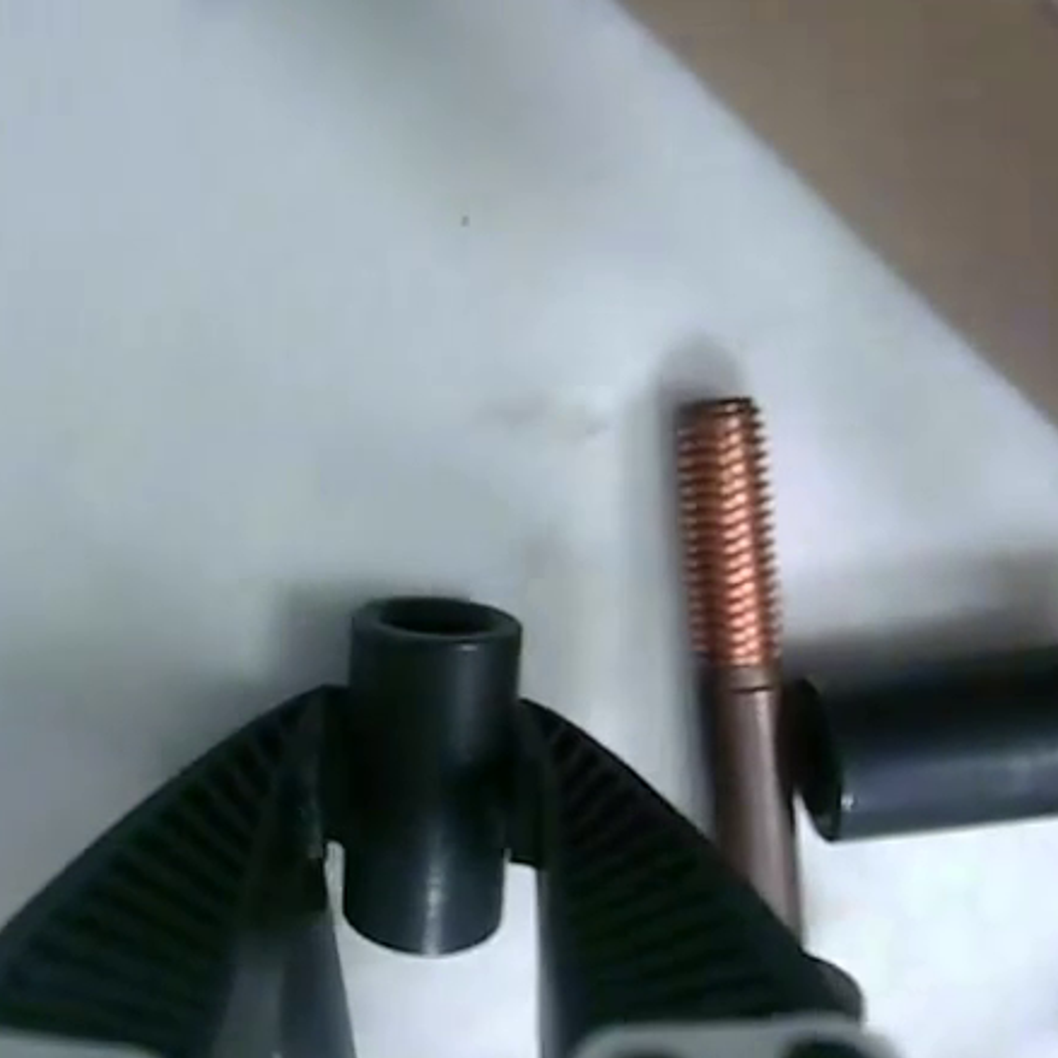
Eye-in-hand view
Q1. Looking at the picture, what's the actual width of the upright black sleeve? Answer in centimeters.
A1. 1.8 centimeters

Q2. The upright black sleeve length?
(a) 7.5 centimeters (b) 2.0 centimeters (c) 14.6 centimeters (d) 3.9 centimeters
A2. d

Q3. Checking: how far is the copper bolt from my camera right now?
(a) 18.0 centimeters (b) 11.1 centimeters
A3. b

